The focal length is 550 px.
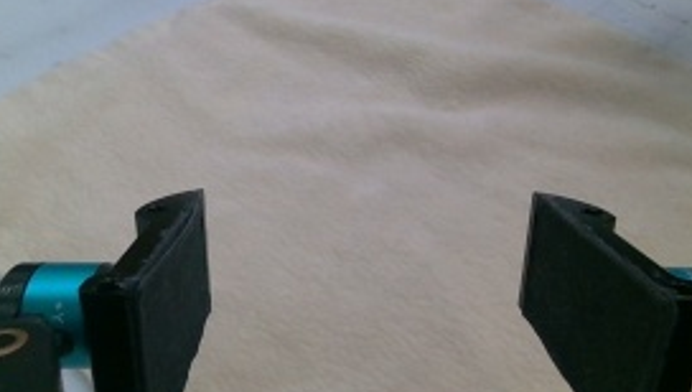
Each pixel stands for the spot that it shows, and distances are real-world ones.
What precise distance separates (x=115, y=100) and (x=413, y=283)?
170mm

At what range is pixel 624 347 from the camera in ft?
0.254

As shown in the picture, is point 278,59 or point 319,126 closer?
point 319,126

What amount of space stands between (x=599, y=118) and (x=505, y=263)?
11.9cm

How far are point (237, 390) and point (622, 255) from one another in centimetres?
14.3

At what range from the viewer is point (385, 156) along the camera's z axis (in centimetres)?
26.6

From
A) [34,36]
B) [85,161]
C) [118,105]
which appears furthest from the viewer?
[34,36]

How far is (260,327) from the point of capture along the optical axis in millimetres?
203

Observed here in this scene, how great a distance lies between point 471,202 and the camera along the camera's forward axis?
0.833 ft

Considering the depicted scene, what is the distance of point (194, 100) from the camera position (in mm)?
276

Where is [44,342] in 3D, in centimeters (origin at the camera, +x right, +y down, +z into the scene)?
(-3.6, 1.8, 6.4)

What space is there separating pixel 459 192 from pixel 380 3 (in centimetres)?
15.4

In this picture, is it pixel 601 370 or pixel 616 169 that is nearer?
pixel 601 370

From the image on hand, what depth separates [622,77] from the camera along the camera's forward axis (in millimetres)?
328

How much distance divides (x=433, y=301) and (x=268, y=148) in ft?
0.342

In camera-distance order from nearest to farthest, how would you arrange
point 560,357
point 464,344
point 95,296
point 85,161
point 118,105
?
point 95,296 < point 560,357 < point 464,344 < point 85,161 < point 118,105

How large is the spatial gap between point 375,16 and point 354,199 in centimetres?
14.5

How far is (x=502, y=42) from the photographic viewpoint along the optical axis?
0.337 m

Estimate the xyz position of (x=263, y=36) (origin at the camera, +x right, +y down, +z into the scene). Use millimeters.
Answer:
(-48, -91, 315)

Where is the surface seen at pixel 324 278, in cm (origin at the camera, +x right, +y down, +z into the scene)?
(-0.9, 3.3, 21.9)

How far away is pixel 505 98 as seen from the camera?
0.997ft

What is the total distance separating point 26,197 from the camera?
227 mm

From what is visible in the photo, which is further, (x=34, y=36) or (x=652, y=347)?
(x=34, y=36)
